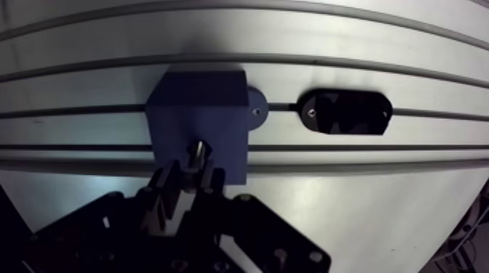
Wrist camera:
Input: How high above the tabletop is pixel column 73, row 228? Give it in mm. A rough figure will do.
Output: 177 mm
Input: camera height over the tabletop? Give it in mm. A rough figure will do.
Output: 244 mm
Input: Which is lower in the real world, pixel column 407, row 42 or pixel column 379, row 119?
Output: Pixel column 407, row 42
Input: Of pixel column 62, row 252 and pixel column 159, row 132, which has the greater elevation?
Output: Pixel column 62, row 252
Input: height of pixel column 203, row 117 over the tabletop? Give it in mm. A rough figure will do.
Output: 68 mm
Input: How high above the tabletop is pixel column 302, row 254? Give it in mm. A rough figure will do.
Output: 187 mm
